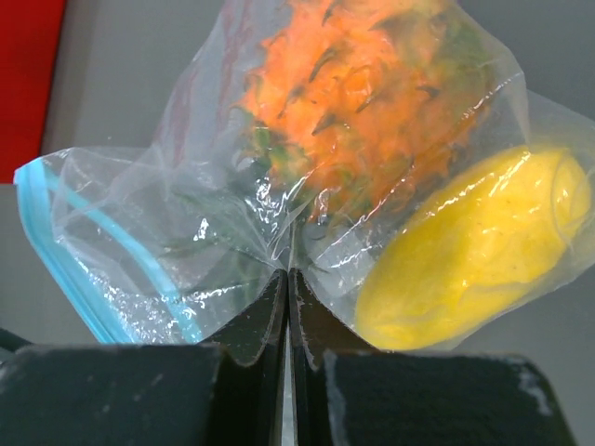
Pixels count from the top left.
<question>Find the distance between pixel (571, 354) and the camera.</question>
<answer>180 mm</answer>
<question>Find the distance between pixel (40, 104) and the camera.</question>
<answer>367 mm</answer>
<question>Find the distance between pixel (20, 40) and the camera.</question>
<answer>334 mm</answer>
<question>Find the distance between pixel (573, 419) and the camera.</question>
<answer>180 mm</answer>
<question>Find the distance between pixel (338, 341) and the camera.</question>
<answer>78 mm</answer>
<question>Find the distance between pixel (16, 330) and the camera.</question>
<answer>409 mm</answer>
